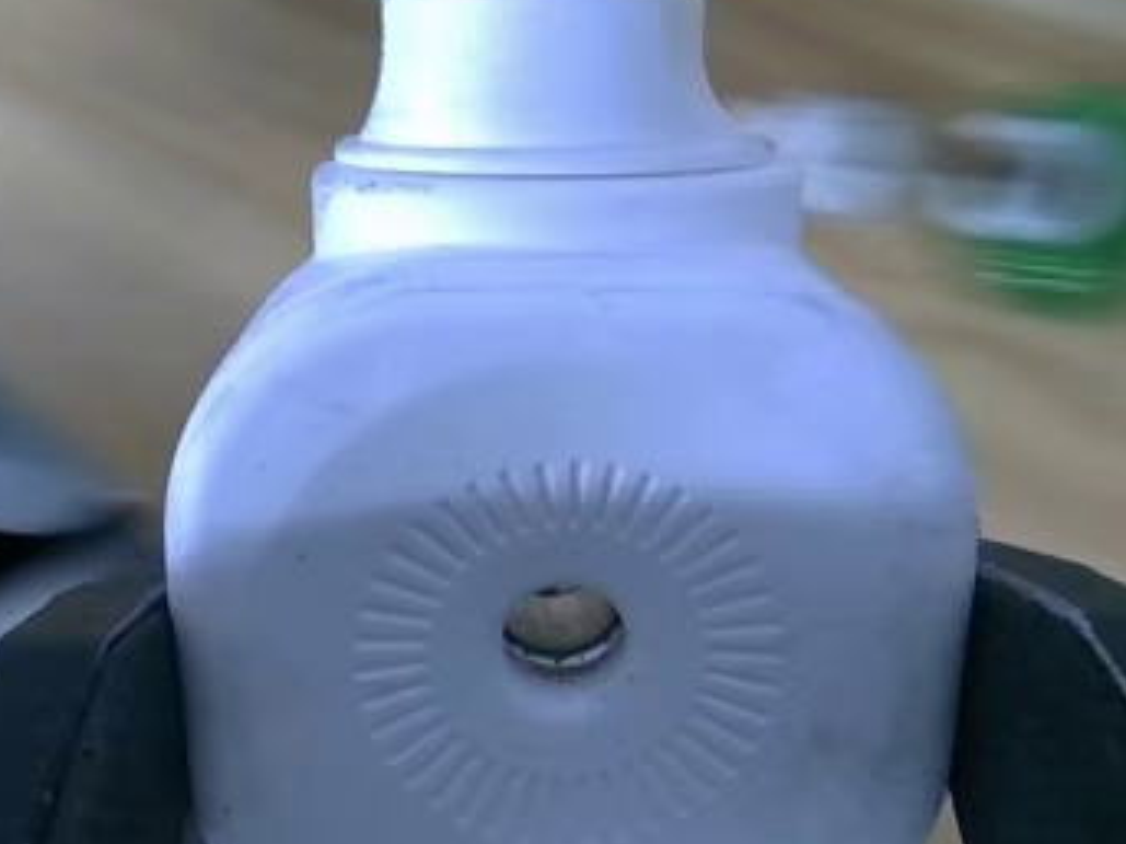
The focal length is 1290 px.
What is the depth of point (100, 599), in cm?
9.2
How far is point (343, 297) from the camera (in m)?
0.084
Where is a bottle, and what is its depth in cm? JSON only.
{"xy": [569, 513], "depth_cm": 8.4}
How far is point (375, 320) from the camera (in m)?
0.082
